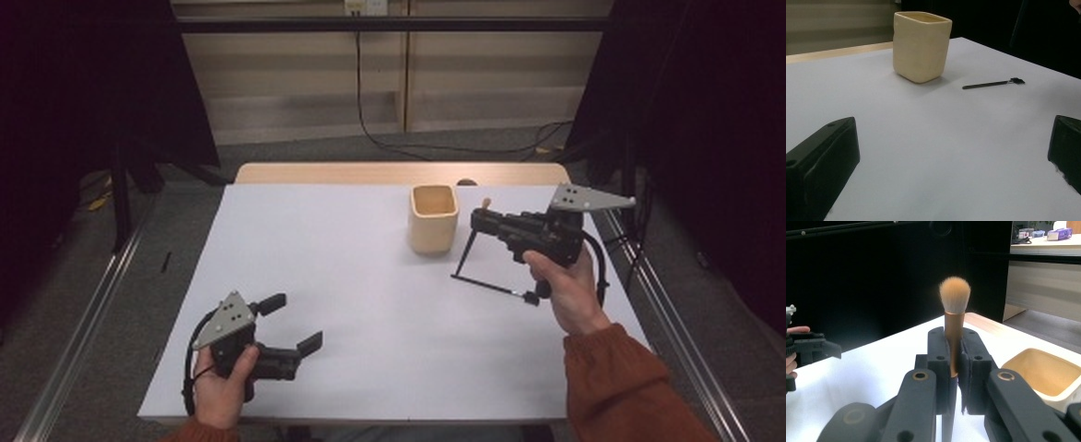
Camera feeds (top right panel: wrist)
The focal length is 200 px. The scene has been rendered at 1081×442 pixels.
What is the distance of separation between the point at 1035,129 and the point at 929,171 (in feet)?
0.620

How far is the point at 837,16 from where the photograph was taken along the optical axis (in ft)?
4.568

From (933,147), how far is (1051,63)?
78.3cm

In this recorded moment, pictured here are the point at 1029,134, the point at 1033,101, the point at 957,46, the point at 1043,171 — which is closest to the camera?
the point at 1043,171

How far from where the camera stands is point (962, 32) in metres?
1.203

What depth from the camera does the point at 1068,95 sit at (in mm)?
427

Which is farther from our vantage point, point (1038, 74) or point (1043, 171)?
point (1038, 74)

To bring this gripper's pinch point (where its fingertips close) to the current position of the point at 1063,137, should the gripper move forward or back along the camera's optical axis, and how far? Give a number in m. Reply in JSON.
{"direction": "back", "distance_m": 0.033}

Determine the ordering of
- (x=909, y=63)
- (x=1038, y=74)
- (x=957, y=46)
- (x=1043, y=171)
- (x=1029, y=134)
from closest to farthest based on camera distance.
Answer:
1. (x=1043, y=171)
2. (x=1029, y=134)
3. (x=909, y=63)
4. (x=1038, y=74)
5. (x=957, y=46)

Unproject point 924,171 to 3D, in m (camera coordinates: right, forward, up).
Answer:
(-0.009, 0.212, -0.065)

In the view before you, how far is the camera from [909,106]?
309 mm

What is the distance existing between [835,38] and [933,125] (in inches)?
58.49

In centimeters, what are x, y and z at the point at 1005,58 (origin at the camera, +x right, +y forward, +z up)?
(20.9, 57.6, 15.1)

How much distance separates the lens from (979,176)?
0.710ft

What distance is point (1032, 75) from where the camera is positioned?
0.494m

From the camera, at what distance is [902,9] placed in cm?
129.8

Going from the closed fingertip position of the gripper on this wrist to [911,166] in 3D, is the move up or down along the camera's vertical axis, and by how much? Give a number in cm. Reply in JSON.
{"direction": "down", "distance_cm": 5.4}

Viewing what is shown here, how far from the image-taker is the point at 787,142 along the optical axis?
0.218m

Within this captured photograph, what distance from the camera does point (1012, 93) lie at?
0.395 metres

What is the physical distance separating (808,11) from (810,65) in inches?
46.49

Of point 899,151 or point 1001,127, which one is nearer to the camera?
point 899,151

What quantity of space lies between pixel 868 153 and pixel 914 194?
7.1 centimetres

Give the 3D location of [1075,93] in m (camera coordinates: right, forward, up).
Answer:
(0.315, 0.441, 0.038)

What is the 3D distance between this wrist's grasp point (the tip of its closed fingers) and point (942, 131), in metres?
0.160

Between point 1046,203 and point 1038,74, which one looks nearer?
point 1046,203

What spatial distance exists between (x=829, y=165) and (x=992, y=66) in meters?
0.491

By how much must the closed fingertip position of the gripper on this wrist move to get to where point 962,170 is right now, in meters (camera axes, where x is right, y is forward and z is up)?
(0.022, 0.107, -0.060)
